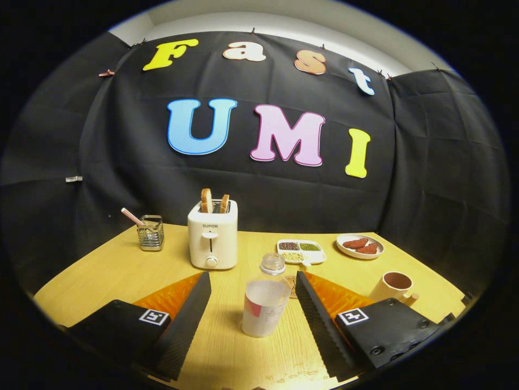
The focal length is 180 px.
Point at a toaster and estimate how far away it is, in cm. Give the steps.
Location: (212, 226)
Opposite edges: (188, 234), (237, 234)
Size in the image = 237 - 188 = 49 px
True size ≈ 11.2 cm
Distance = focal length × true size / size in the image = 180 × 11.2 / 49 = 41.1 cm
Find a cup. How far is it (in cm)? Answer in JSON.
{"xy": [395, 283], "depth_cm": 26.0}
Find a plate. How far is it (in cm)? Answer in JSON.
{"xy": [352, 236], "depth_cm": 66.1}
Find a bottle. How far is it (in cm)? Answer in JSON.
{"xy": [267, 287], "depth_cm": 18.6}
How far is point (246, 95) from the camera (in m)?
0.686
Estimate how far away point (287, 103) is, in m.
0.726
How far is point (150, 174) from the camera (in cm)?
65.1
